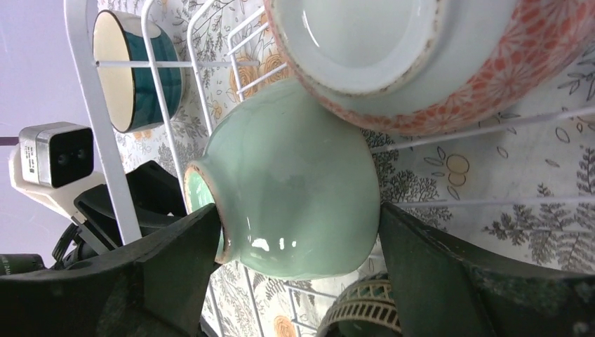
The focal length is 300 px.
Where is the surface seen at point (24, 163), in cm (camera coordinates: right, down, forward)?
(-20.3, -0.6, 22.1)

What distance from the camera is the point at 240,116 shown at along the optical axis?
0.145 metres

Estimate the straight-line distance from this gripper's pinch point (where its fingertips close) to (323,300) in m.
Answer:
0.127

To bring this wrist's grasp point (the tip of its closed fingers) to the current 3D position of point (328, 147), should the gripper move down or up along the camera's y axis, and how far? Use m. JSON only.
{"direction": "up", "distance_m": 0.029}

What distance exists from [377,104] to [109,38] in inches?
11.64

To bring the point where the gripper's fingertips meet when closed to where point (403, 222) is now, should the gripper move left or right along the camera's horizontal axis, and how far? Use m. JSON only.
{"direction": "right", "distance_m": 0.040}

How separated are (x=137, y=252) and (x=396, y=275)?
95mm

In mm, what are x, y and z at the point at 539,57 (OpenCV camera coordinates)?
(60, -29, 75)

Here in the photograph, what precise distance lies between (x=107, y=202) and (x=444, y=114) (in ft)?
0.713

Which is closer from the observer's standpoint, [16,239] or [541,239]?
[541,239]

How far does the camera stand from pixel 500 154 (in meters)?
0.138

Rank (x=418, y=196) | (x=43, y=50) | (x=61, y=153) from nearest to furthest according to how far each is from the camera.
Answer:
(x=418, y=196)
(x=61, y=153)
(x=43, y=50)

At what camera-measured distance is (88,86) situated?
169mm

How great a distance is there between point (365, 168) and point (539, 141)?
0.073m

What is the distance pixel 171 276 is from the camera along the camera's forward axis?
0.311 feet

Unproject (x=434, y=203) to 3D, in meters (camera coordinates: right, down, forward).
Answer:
(0.072, 0.017, 0.162)

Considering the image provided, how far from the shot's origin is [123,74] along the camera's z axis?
28.2cm

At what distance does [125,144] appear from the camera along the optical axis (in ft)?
1.655

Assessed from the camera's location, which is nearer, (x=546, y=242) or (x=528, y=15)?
(x=528, y=15)

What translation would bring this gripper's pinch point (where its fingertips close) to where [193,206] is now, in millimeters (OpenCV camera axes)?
(-58, 1, 18)

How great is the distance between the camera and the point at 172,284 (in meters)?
0.096

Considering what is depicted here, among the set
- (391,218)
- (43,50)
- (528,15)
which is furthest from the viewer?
(43,50)

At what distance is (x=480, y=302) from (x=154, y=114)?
0.981ft

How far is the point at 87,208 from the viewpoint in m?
0.208

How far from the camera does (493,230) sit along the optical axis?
0.480 ft

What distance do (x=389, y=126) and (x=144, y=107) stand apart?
0.247 meters
